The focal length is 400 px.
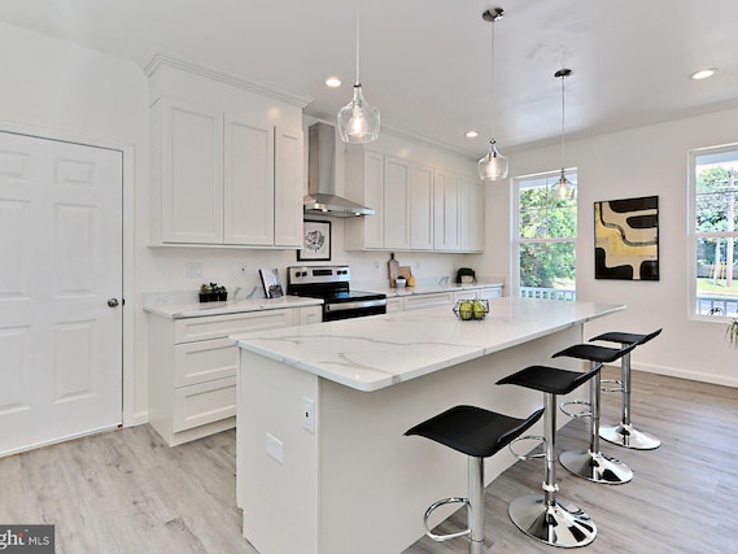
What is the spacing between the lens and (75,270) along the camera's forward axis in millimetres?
2897

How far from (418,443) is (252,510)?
2.60ft

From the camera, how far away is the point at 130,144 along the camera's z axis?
10.2 ft

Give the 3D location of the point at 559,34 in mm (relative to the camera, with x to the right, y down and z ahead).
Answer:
(1261, -1602, 2594)

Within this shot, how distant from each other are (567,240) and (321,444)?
480 cm

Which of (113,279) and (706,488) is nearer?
(706,488)

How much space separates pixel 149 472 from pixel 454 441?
6.62 ft

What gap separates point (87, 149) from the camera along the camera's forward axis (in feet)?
9.61

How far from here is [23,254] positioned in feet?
8.88

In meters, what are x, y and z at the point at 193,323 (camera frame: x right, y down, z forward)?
(-1.21, 0.32, 2.79)

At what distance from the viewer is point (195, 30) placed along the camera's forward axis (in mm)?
2603

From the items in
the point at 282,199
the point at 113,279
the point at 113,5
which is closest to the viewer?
the point at 113,5

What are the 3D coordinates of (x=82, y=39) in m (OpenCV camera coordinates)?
(-1.97, -1.63, 2.80)

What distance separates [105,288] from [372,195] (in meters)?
2.66

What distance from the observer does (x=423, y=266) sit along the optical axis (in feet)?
18.3

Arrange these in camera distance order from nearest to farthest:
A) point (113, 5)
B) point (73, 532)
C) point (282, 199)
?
point (73, 532), point (113, 5), point (282, 199)

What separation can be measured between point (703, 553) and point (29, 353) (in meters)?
3.94

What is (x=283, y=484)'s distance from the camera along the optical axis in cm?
159

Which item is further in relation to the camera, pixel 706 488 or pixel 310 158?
pixel 310 158

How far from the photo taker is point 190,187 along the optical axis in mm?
3057

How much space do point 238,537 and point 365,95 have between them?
3.38m

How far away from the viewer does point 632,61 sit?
9.68ft

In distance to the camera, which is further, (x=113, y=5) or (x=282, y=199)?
(x=282, y=199)
